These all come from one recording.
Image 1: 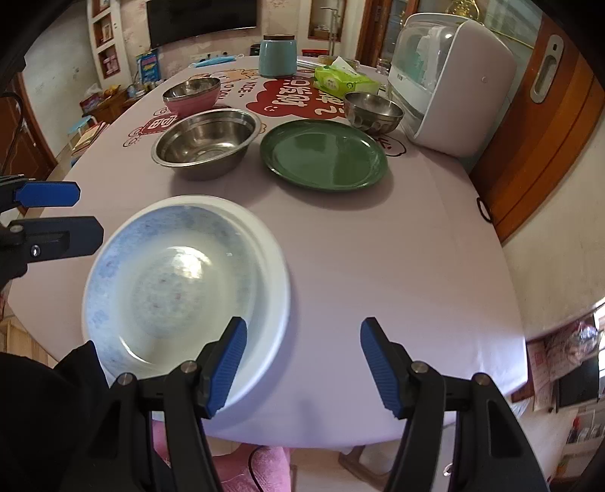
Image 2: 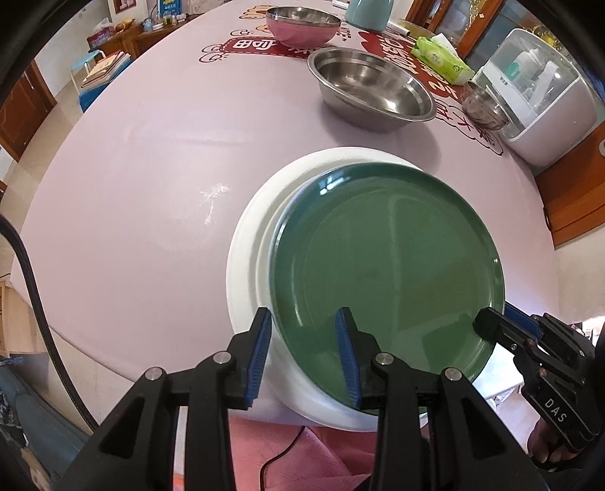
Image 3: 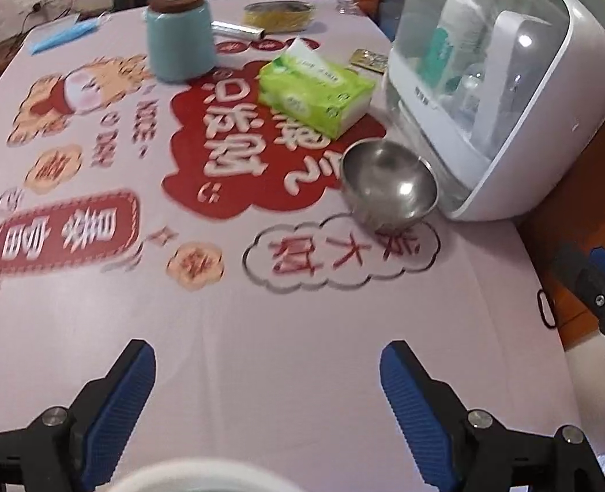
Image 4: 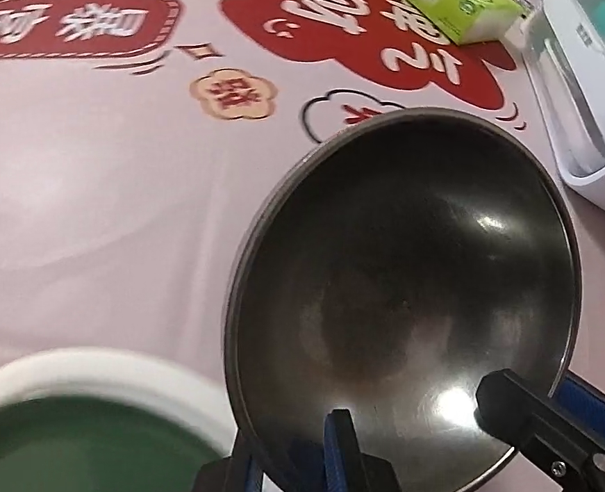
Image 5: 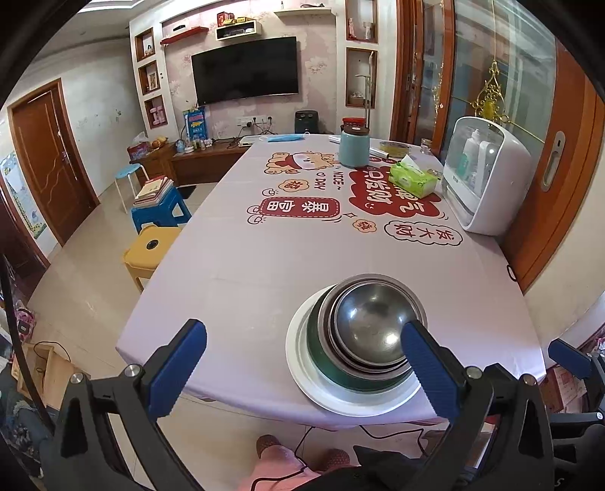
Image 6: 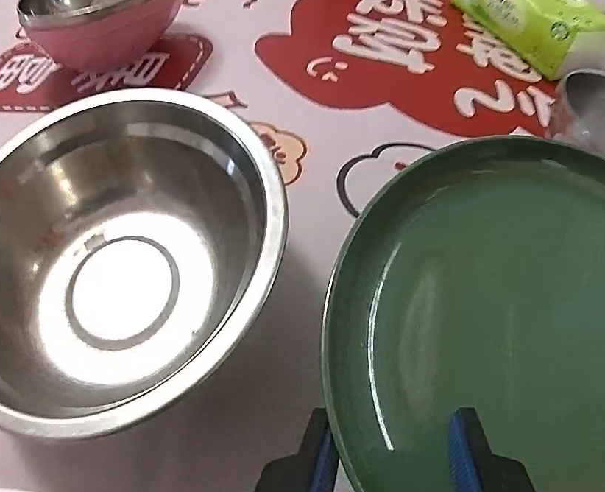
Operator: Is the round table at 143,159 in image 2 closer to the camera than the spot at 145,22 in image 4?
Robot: yep
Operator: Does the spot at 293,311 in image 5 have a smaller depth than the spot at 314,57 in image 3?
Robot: yep
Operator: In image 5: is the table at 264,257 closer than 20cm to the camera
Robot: nope
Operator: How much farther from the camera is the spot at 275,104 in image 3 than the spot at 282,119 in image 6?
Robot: 20.8cm
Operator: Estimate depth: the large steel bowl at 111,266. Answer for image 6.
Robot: 20.1cm
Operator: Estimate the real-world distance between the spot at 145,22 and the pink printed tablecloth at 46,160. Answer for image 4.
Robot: 14.5cm
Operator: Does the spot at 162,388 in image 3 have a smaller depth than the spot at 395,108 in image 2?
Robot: nope
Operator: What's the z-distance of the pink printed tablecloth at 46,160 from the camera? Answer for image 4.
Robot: 22.0cm
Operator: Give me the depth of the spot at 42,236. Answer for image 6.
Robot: 19.1cm
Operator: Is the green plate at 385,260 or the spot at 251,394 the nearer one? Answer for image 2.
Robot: the spot at 251,394
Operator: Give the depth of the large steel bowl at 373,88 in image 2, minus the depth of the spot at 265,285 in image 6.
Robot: 9.4cm
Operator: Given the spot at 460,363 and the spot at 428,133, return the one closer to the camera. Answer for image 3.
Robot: the spot at 460,363
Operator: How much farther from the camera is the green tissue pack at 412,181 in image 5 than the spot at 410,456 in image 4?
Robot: 48.1cm
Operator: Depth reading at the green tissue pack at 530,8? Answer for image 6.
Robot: 28.7cm
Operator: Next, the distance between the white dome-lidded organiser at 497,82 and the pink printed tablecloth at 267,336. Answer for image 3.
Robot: 32.6cm
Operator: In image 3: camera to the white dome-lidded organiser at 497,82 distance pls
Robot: 27.5cm
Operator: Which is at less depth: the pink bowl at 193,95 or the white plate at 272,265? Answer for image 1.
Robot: the white plate
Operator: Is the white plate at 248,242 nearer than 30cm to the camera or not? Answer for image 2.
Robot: yep
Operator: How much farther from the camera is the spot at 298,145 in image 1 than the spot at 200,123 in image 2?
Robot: 11.0cm
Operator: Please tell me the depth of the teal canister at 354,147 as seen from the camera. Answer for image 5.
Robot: 70.3cm
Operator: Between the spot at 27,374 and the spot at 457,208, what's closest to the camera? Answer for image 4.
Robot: the spot at 457,208
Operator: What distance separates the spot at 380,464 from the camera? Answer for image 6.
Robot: 11.2cm
